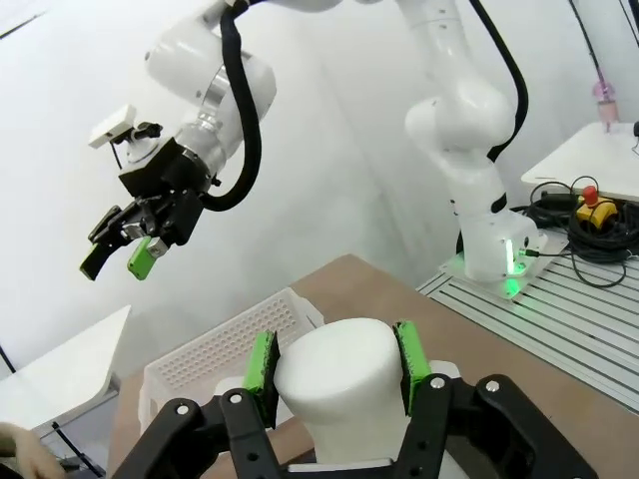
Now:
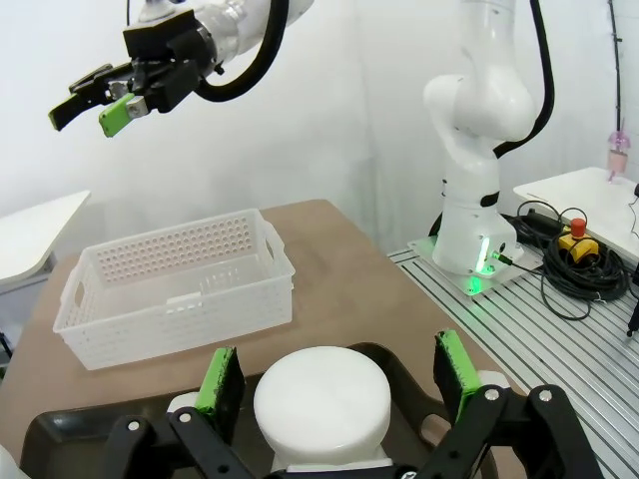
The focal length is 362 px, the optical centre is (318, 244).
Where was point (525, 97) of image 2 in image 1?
[497, 96]
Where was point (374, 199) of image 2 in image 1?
[398, 231]
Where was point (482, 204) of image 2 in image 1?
[493, 210]
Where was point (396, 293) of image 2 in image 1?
[436, 326]
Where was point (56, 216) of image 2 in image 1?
[106, 337]
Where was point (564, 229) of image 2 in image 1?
[579, 199]
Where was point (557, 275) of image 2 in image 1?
[586, 248]
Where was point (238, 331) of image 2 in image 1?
hidden
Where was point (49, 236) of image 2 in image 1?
[106, 358]
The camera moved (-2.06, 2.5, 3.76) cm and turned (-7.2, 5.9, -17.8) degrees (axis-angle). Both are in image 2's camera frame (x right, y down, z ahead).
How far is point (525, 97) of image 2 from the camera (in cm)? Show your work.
In image 1: (497, 96)
Lens distortion: too large to triangulate
Depth by eye: about 52.8 cm
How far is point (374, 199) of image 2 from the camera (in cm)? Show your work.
In image 1: (398, 231)
Lens distortion: small
Without the rotation = (398, 231) rotated by (7.2, -5.9, 17.8) degrees = (368, 206)
Parallax in y = 206 - 199 = 7 px, too small to triangulate
Depth by eye: about 148.8 cm
